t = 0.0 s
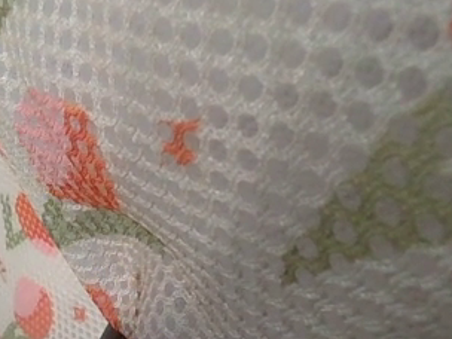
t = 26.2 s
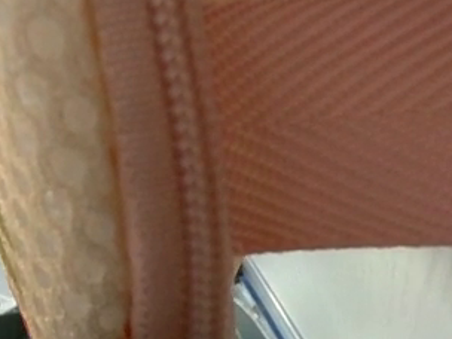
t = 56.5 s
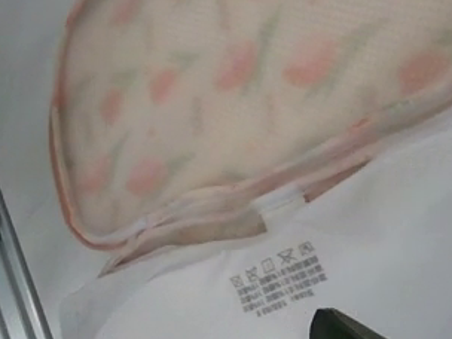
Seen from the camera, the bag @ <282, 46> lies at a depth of 28.9 cm.
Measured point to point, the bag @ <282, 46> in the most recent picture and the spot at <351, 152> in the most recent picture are 7.2 cm apart.
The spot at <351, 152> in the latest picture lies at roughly 24.4 cm from the camera.
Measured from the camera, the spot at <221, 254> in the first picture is 8.6 cm away.
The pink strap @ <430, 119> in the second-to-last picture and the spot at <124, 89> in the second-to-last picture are 3.0 cm apart.
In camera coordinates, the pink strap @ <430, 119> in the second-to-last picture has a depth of 6.1 cm.
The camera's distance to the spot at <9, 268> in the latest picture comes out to 42.4 cm.
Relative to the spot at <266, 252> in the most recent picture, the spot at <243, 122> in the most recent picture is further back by 7.2 cm.
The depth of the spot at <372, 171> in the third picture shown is 21.0 cm.
